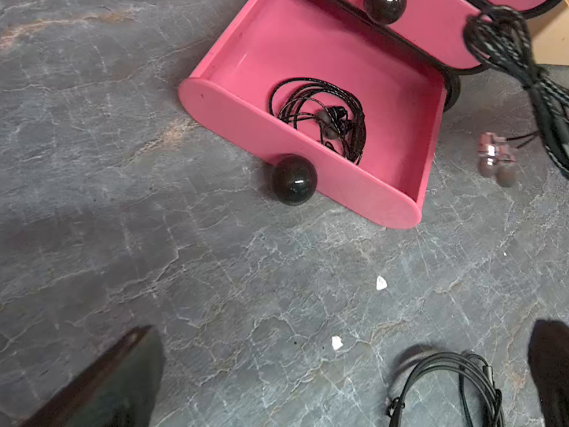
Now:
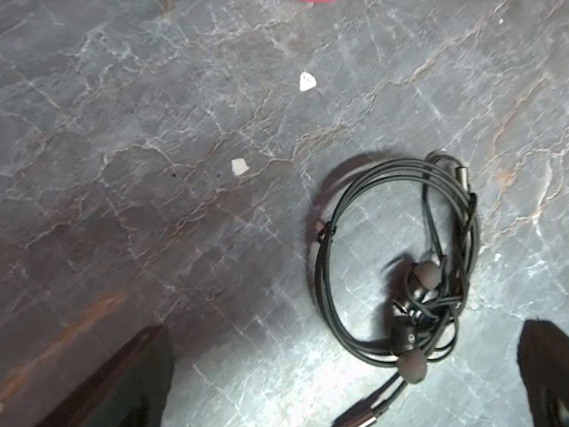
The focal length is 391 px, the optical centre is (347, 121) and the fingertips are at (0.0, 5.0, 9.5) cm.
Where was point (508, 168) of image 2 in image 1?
[519, 373]
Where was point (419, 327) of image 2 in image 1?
out of view
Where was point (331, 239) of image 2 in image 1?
[400, 414]
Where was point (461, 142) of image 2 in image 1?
[484, 345]
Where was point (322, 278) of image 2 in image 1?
out of view
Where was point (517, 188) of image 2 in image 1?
[527, 392]
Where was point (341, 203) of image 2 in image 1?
[407, 383]
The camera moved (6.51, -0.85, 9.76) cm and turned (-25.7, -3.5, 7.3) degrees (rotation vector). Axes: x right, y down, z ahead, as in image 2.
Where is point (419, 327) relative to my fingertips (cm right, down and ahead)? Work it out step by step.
Match in image 1: out of view, so can't triangulate
Depth ≈ 17.1 cm
Right of the camera ≈ 3.2 cm
Down from the camera ≈ 8.5 cm
Offset = (right, down, depth) - fingertips = (3.2, 8.5, 17.1) - (0.0, 5.0, 9.5) = (3.2, 3.5, 7.6) cm
Between the fingers? no
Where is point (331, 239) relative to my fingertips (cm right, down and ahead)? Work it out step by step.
Match in image 1: (400, 414)
Lens distortion: small
Corrected for the turn = (400, 414) rotated by (25.7, 3.5, -7.3) degrees = (433, 192)
Shift in x = 433 - 331 = 102 px
Pixels from centre = 433 - 347 = 86 px
Depth = (focal length * move right - pixels from centre * move ahead) / shift = (391 * 6.51 - 86 * 9.76) / 102 = (2545.41 - 839.36) / 102 = 1706.05 / 102 = 16.7 cm
Right of the camera ≈ -0.7 cm
Down from the camera ≈ 4.8 cm
Offset = (right, down, depth) - fingertips = (-0.7, 4.8, 16.7) - (0.0, 5.0, 9.5) = (-0.7, -0.2, 7.2) cm
Between the fingers? no
